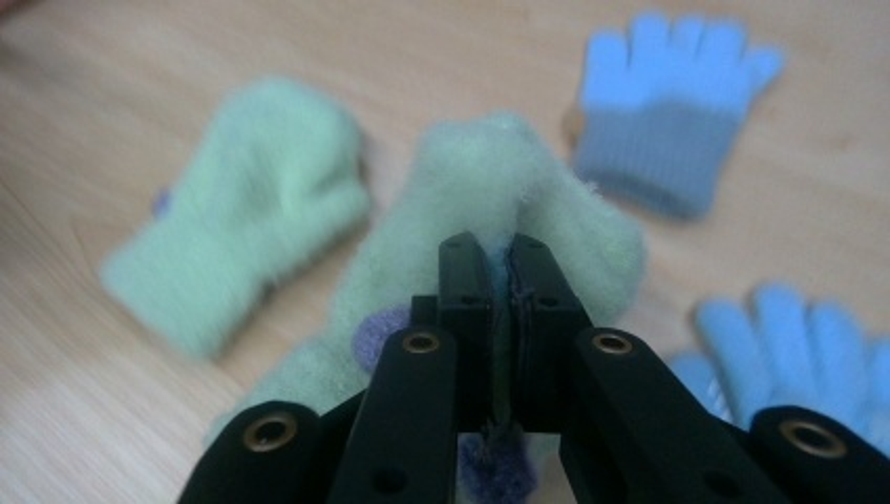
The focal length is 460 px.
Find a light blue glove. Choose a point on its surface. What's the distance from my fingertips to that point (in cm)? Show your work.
Where the fingertips would meet: at (480, 278), depth: about 11.2 cm
Light blue glove: at (674, 80), depth: about 21.5 cm
Forward = object depth - fingertip depth = 21.5 - 11.2 = 10.3 cm
Right of the fingertips: about 10.1 cm
Down from the fingertips: about -8.8 cm
Straight-line distance = sqrt(forward^2 + right^2 + down^2) = sqrt(10.3^2 + 10.1^2 + (-8.8)^2) = 16.9 cm
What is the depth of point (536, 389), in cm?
7.4
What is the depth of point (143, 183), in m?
0.203
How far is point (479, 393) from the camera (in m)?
0.073
